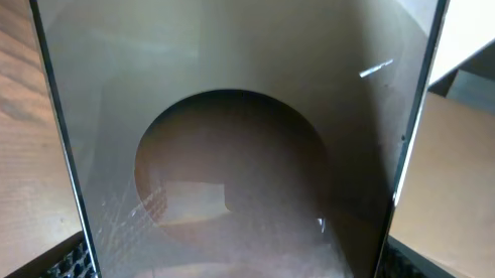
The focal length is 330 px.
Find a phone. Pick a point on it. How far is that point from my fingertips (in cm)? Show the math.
Where the fingertips would meet: at (232, 250), depth ≈ 9.5 cm
Phone: at (238, 62), depth ≈ 6.9 cm
Forward = object depth - fingertip depth = 6.9 - 9.5 = -2.6 cm
Right of the fingertips ≈ 0.2 cm
Down from the fingertips ≈ -4.9 cm
Straight-line distance = √(forward² + right² + down²) = √((-2.6)² + 0.2² + (-4.9)²) = 5.6 cm
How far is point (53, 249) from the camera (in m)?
0.080
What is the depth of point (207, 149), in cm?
7.7
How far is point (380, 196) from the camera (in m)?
0.078
